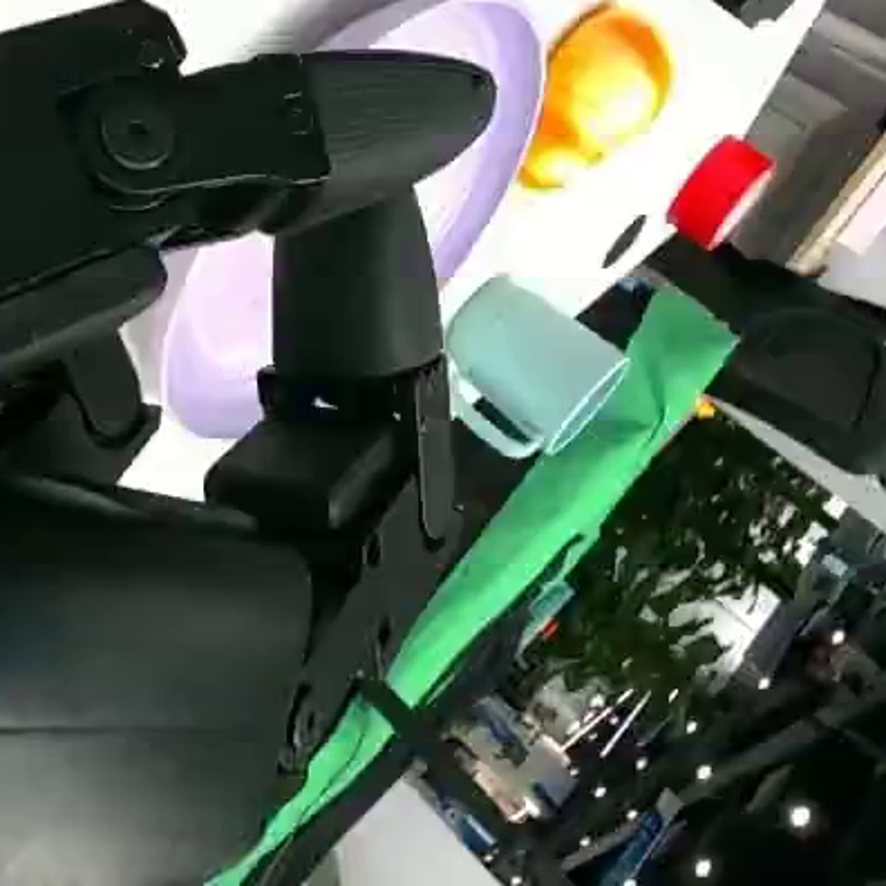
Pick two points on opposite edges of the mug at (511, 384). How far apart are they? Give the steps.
Actual size ≈ 9.0 cm
Edges: (477, 433), (561, 314)
Size in pixels = √((561 - 477)² + (433 - 314)²) = 146 px
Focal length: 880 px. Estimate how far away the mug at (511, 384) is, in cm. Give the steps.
Depth = focal length × actual size / size in pixels = 880 × 9.0 / 146 = 54.2 cm
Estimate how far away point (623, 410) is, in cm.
114.9
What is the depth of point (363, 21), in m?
0.258
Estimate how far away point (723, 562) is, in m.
4.561
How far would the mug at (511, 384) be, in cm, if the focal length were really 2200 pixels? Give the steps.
Depth = focal length × actual size / size in pixels = 2200 × 9.0 / 146 = 135.6 cm
